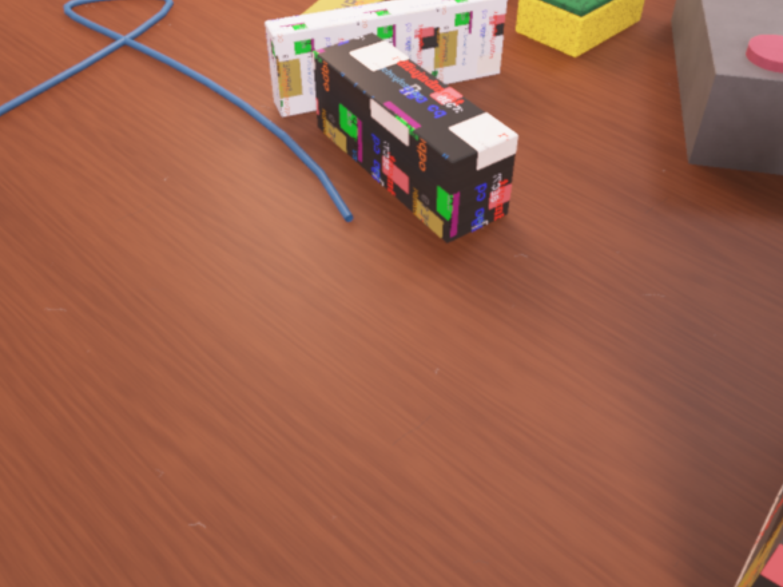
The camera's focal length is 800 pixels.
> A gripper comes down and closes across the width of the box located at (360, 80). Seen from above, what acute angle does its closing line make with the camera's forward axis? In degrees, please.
Around 55°.
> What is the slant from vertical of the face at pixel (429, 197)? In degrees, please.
Around 0°.
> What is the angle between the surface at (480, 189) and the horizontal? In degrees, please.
Around 90°.
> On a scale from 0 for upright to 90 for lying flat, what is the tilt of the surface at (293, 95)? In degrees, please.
Around 0°.
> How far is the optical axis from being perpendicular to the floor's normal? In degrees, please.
Around 46°.
